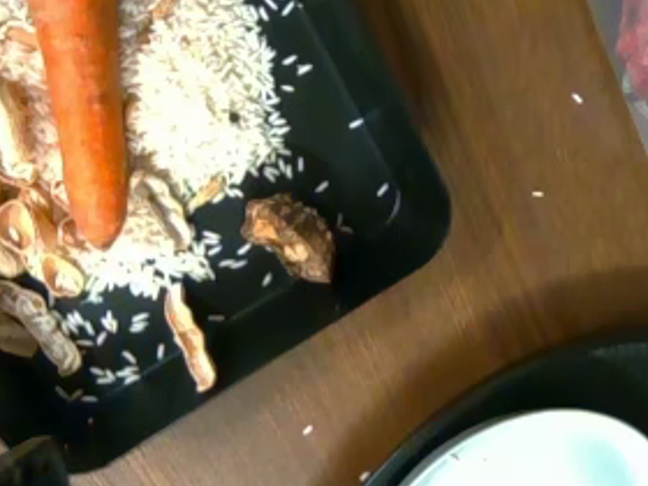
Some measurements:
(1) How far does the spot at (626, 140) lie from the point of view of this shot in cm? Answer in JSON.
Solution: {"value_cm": 35.5}
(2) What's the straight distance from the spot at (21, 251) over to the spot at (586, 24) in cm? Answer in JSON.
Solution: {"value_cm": 26.0}
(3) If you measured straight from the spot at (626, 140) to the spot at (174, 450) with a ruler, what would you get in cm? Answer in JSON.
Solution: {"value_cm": 25.6}
